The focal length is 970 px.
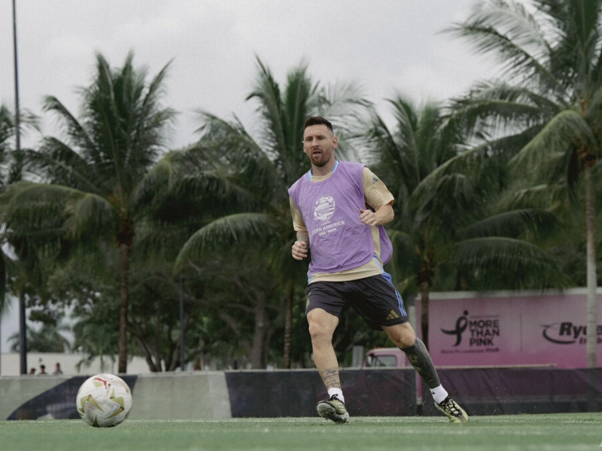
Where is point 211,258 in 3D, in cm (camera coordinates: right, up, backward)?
(-293, -108, -3178)

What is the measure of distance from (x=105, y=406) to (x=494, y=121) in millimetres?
16641

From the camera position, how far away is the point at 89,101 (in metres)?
24.3

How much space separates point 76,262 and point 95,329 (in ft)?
39.2

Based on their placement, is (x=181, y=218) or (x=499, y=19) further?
(x=181, y=218)

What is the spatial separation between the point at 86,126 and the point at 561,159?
1170 cm

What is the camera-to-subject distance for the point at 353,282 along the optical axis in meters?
6.60

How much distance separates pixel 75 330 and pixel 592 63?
59481 millimetres

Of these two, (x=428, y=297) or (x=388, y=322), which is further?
(x=428, y=297)

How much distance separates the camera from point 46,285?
125 feet

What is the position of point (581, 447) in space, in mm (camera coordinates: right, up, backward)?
(1105, -876, -3861)

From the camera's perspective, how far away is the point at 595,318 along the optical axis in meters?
21.5

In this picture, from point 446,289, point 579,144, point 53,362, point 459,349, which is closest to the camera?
point 579,144

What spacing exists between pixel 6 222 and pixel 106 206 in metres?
2.87

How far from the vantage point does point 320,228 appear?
6.70 metres

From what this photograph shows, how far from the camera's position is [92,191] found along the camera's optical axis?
24805 mm

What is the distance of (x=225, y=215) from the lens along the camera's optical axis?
80.9 ft

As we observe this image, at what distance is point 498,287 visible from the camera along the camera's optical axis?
25.8 meters

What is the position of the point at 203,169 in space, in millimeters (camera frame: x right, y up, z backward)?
(-2468, 1406, -24578)

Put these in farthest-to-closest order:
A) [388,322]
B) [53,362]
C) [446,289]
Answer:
[53,362]
[446,289]
[388,322]

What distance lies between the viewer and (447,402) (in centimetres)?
671

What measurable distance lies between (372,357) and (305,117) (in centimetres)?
606
